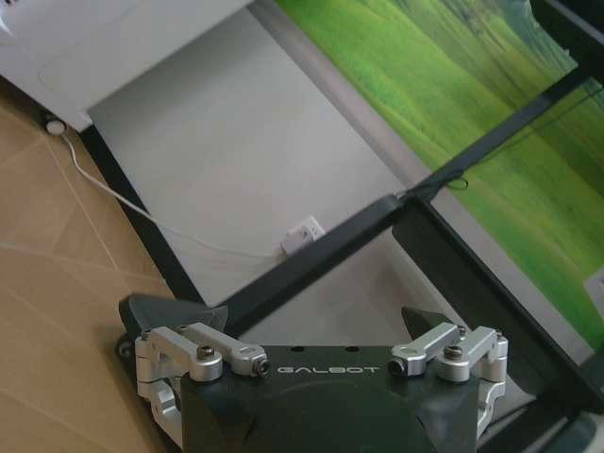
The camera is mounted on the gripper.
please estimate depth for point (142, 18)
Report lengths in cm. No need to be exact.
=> 82 cm.
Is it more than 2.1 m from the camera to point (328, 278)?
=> No.
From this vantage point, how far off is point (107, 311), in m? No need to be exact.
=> 0.65 m.
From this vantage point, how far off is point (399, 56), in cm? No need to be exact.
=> 112 cm.
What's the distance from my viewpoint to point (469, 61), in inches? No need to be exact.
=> 43 in.
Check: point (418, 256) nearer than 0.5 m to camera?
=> No.
